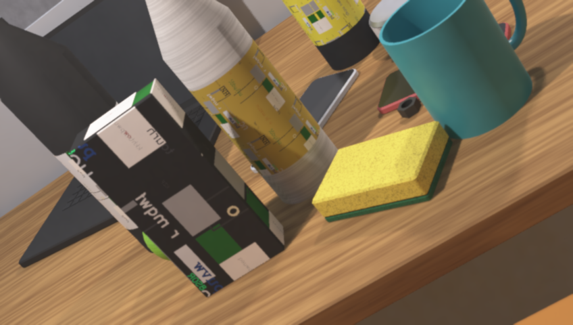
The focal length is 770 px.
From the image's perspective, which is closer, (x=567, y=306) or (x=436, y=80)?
(x=567, y=306)

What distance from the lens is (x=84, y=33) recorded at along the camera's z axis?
1212 mm

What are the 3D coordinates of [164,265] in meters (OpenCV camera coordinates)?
(-0.132, 0.111, 0.835)

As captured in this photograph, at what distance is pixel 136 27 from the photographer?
46.07 inches

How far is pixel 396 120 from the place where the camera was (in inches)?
29.84

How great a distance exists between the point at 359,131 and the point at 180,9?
228 mm

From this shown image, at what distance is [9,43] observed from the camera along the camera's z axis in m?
0.77

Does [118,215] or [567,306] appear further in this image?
[118,215]

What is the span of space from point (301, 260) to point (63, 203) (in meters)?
0.64

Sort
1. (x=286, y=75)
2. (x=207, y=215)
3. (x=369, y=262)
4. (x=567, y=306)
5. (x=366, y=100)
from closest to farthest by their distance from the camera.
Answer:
(x=567, y=306) < (x=369, y=262) < (x=207, y=215) < (x=366, y=100) < (x=286, y=75)

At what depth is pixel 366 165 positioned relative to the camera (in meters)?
0.67

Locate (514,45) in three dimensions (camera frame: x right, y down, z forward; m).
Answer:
(0.198, -0.101, 0.671)

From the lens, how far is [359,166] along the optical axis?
67.5 centimetres

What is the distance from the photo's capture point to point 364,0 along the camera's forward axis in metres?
1.08

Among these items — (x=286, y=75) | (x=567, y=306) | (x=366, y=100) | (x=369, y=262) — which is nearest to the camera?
(x=567, y=306)

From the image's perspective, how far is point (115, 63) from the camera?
47.40 inches

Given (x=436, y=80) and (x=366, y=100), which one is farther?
(x=366, y=100)

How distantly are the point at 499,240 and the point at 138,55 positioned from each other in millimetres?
754

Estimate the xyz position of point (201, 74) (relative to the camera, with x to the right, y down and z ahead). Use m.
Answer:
(-0.076, -0.078, 0.684)

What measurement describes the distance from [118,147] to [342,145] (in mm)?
243

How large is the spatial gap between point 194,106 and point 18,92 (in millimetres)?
409

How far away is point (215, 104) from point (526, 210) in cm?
29.1

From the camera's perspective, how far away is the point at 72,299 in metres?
0.92
